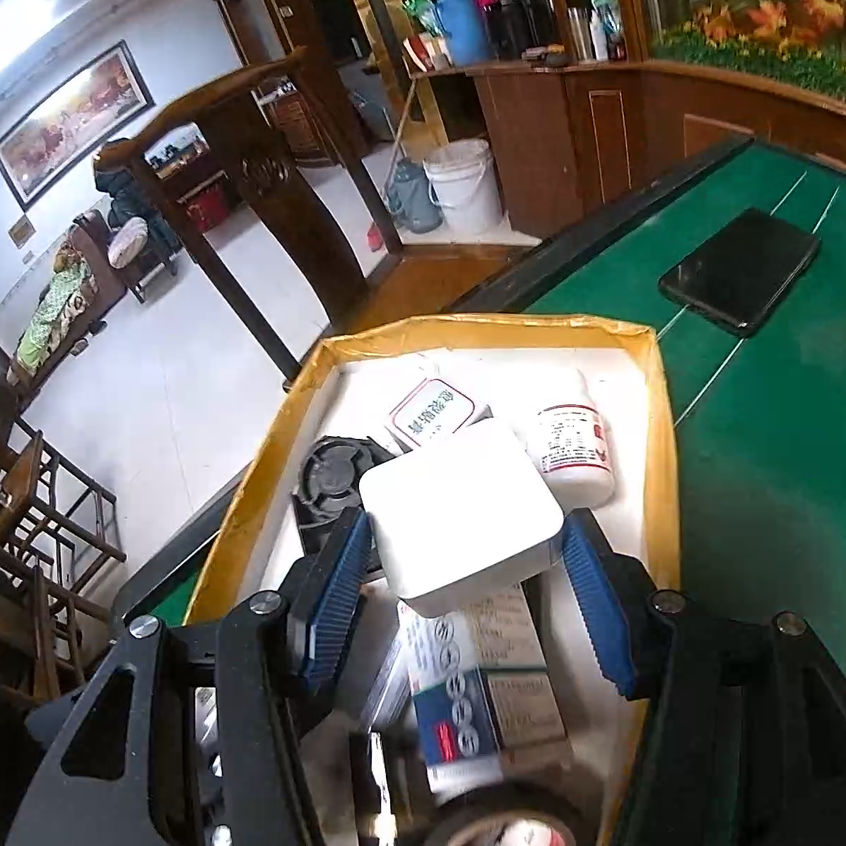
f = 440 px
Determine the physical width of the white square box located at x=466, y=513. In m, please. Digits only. 0.048
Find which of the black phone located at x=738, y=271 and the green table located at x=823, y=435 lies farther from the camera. black phone
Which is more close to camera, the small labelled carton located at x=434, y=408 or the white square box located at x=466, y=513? white square box
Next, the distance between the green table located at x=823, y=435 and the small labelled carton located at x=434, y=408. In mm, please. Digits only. 201
